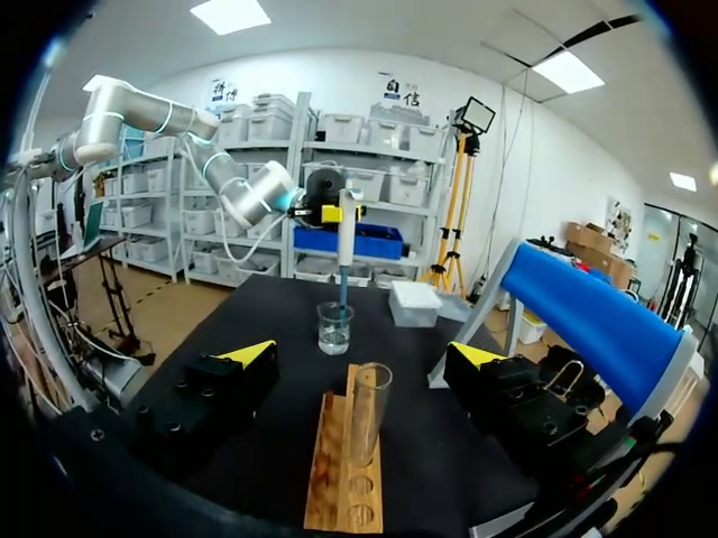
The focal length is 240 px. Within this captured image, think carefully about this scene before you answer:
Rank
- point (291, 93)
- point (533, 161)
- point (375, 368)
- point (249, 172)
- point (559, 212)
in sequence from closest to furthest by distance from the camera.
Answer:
point (375, 368), point (249, 172), point (291, 93), point (533, 161), point (559, 212)

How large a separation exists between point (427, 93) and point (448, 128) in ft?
2.60

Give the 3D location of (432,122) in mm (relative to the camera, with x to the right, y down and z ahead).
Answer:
(689, -1401, 2016)

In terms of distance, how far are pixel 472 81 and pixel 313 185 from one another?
8.745ft

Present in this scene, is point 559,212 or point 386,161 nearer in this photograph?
point 386,161

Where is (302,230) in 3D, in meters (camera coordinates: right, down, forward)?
(-0.466, -0.240, 1.742)

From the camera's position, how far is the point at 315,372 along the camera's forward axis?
1.208ft

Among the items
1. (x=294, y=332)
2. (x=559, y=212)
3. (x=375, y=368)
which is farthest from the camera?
(x=559, y=212)

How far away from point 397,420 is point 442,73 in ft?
9.30

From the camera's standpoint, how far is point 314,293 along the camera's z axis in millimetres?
657

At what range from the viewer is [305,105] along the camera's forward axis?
150.6 cm

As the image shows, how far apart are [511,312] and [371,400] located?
1.012ft

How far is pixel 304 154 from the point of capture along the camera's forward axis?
5.698ft

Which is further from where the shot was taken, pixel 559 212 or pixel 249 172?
pixel 559 212

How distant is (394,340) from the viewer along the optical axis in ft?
1.59

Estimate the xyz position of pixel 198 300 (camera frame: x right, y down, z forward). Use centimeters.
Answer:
(-150.0, 35.3, 173.9)

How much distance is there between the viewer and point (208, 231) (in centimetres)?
185.7

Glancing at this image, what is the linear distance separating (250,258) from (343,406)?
2036mm

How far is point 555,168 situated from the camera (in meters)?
2.10

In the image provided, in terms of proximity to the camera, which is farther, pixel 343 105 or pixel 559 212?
pixel 559 212

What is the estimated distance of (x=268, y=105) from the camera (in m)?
1.49

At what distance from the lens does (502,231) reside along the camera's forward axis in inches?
92.94

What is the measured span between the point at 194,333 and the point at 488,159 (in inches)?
107.25
